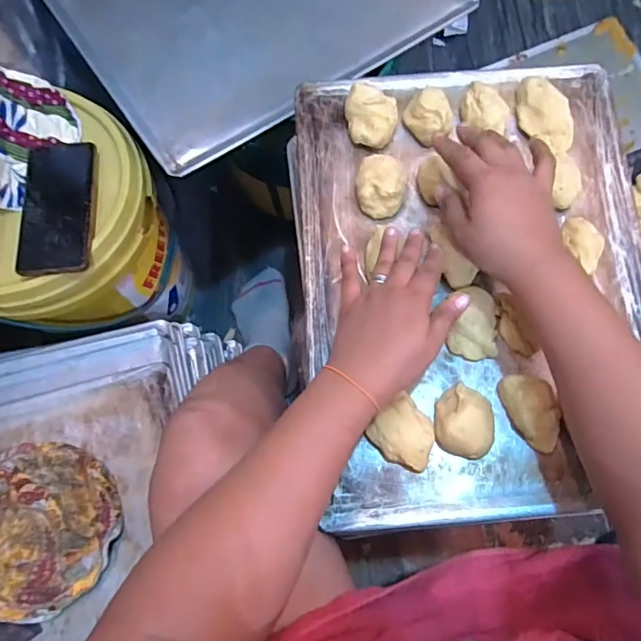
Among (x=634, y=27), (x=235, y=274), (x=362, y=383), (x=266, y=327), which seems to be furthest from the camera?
(x=634, y=27)

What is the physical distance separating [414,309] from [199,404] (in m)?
0.199

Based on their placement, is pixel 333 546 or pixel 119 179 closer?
pixel 333 546

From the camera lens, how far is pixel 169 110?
2.019 ft

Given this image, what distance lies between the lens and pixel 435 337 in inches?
15.18

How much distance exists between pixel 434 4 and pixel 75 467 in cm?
73.0

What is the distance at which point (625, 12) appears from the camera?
1.062m

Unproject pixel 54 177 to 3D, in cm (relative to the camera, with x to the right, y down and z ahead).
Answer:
(-30.0, -15.7, 63.6)

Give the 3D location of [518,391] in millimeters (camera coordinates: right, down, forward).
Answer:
(175, 65, 410)

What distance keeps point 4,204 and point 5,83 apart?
5.76 inches

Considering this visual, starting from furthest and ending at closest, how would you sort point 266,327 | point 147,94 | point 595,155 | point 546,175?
point 266,327 → point 147,94 → point 595,155 → point 546,175

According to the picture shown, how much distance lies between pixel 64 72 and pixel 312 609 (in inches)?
30.16

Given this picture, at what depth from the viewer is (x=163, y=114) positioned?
61.5cm

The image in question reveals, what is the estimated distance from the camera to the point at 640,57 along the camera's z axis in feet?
3.316

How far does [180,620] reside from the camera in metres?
0.281

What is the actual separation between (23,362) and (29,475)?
0.503ft

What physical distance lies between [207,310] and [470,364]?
589 mm

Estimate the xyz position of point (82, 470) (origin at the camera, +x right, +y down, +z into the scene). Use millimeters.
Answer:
(-268, 180, 590)

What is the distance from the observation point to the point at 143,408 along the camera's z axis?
0.621 m

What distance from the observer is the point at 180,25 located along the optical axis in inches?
25.38

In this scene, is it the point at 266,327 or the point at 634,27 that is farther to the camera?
the point at 634,27

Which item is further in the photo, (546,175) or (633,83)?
(633,83)

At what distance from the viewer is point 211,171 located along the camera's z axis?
3.060 ft
